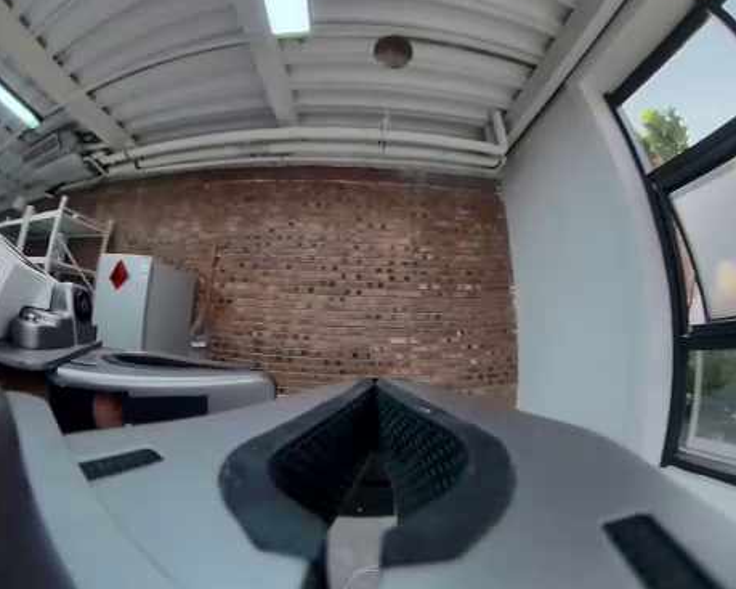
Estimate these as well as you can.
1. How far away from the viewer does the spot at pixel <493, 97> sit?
1.32 m
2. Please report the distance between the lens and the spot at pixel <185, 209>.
1.80 m
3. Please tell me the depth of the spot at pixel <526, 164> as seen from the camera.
1.49 m
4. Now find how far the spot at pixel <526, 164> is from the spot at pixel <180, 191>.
3.01 m
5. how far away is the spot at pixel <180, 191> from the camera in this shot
1.81 m
